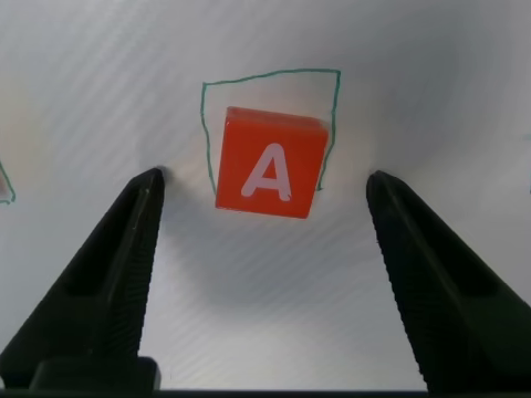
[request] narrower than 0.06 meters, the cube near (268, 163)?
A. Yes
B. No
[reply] A
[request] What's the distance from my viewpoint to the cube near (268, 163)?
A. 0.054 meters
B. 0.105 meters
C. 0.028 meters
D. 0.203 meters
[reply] B
